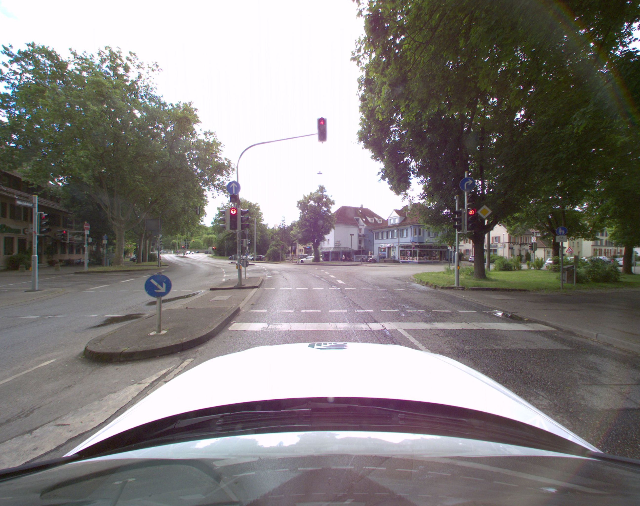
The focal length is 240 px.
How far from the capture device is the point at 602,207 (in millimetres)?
15475

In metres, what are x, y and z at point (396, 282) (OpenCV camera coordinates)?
(3.87, 1.65, 12.82)

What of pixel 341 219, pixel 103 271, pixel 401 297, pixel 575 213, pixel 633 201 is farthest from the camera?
pixel 341 219

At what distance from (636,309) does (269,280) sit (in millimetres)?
13870

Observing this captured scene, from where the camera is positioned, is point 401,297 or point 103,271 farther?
point 103,271

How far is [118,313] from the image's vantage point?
638 cm

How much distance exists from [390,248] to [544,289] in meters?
39.7

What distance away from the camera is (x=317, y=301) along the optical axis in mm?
7589

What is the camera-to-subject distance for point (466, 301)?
304 inches

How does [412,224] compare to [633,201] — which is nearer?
[633,201]

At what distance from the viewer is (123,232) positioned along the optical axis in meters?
23.0

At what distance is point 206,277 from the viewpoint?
16112mm

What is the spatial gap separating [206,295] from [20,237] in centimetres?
2764

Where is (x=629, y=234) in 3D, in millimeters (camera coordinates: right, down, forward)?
(21890, -1225, 17183)

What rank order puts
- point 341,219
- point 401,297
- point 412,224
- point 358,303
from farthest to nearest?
1. point 341,219
2. point 412,224
3. point 401,297
4. point 358,303

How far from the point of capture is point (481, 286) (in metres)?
10.7

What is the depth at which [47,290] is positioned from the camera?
1031 centimetres

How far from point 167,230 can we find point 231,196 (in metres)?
48.8

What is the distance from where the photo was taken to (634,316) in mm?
5807

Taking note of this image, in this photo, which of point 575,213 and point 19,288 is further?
point 575,213

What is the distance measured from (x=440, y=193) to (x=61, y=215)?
4107 cm

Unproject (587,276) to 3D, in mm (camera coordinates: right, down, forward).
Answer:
(15361, 1448, 14012)

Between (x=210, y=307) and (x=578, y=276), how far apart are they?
738 inches
